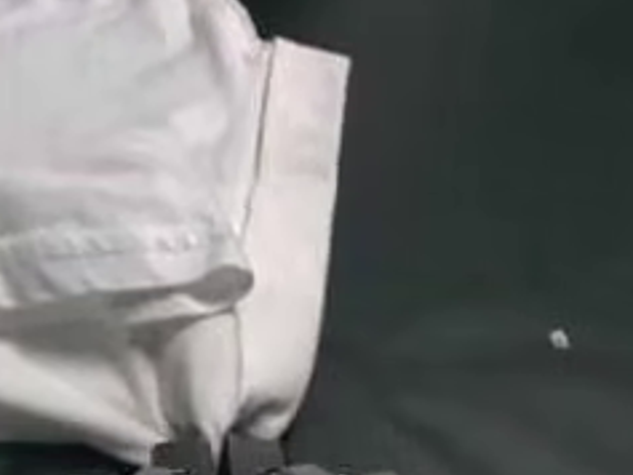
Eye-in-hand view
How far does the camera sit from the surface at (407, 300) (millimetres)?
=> 278 millimetres from the camera.
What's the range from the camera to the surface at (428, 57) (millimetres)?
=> It's 373 millimetres away.
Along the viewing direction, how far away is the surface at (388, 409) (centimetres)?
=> 24.8 centimetres from the camera.
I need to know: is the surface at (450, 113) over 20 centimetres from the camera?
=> yes
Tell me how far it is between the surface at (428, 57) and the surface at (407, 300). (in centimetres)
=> Somewhere around 13.4 centimetres.
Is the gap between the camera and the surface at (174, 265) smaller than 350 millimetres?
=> yes
